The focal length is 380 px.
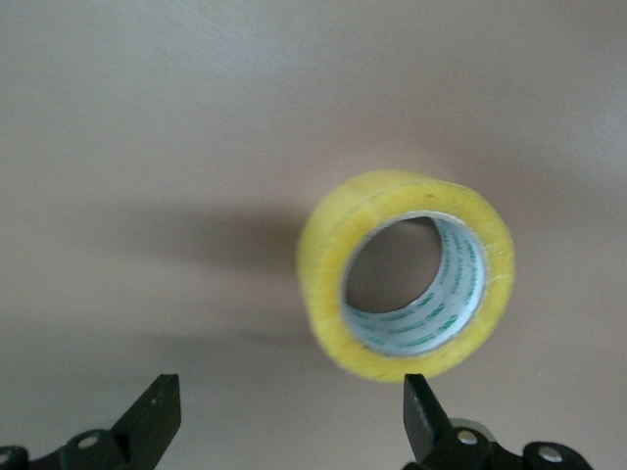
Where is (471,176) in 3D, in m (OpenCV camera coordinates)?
(0.092, -0.037, 0.225)

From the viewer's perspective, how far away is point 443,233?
226 mm

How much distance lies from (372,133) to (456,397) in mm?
195

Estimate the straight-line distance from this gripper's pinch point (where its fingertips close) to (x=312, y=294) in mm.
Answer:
40

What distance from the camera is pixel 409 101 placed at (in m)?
0.207

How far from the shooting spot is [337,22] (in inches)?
7.45

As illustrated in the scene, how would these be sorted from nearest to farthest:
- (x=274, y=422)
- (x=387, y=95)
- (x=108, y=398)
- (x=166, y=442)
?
(x=166, y=442) < (x=387, y=95) < (x=108, y=398) < (x=274, y=422)

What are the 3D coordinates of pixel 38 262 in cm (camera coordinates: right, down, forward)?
(-14.5, 1.2, 19.6)

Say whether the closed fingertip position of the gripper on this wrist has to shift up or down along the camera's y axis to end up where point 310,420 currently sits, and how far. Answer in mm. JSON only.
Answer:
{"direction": "down", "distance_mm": 60}

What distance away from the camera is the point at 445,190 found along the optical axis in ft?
0.588

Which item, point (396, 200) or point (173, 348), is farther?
point (173, 348)

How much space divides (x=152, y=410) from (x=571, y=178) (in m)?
0.261

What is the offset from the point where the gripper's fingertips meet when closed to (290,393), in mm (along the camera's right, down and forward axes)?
(-7, 38, 82)

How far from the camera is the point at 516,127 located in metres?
0.222

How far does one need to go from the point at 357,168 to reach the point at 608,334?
234 millimetres

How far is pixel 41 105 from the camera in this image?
177 millimetres

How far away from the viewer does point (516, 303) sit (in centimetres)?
25.6

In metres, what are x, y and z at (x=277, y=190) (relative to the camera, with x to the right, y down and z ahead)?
(-0.021, -0.027, 0.208)

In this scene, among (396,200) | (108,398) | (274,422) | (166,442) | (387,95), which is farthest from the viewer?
(274,422)

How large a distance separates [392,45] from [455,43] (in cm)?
3.5

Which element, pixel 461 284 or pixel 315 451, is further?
pixel 315 451

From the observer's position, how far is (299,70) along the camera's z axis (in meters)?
0.193

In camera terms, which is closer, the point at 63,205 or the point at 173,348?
the point at 63,205

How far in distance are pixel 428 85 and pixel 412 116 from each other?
0.018m

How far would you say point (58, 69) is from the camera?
0.572 feet

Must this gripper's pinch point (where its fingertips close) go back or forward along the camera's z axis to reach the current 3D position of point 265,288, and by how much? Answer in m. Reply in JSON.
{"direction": "forward", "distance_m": 0.058}

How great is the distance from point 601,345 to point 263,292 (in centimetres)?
25.6
